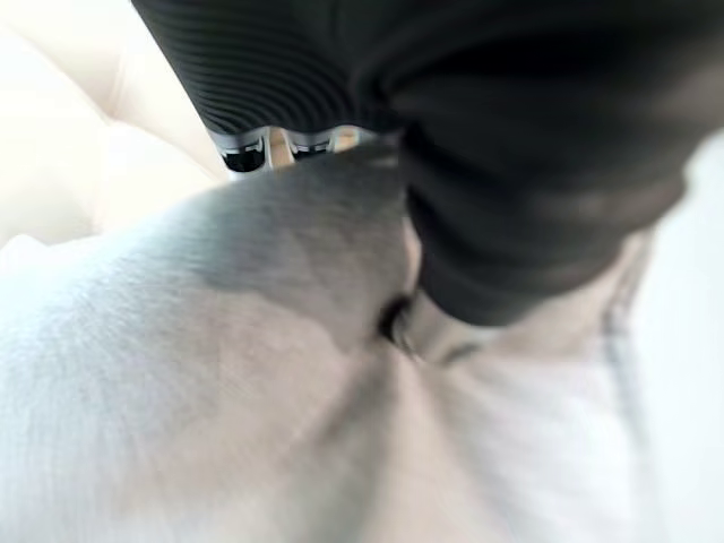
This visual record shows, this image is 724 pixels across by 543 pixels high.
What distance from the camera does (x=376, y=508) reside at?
0.291 feet

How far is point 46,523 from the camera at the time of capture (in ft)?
0.21

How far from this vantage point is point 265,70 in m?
0.06

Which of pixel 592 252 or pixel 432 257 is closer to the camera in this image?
pixel 592 252

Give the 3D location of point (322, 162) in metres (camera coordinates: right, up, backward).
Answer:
(-0.012, 0.033, -0.091)

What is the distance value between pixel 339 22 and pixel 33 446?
0.09m

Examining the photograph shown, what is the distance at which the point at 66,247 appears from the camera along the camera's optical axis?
8.5 centimetres

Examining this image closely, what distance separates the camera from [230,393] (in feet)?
0.25

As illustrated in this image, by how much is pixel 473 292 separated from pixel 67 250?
0.308 feet

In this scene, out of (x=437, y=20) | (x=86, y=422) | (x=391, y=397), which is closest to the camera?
(x=437, y=20)

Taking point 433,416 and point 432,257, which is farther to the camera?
point 433,416

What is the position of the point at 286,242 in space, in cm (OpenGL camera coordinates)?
(-2.0, 1.2, -8.5)

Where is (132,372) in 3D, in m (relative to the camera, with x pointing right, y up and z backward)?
(-0.048, -0.016, -0.073)

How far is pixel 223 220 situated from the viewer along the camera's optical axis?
0.277 ft

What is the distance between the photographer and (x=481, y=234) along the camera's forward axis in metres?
0.06

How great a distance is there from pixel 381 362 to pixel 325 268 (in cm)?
2.8

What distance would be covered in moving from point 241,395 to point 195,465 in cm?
1.6

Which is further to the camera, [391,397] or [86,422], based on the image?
[391,397]

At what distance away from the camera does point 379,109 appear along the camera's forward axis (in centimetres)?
6.6

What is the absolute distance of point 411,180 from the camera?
0.06m

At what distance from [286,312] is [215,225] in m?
0.03

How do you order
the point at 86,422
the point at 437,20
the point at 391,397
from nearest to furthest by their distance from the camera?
the point at 437,20 → the point at 86,422 → the point at 391,397

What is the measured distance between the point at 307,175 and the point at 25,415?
0.08 meters
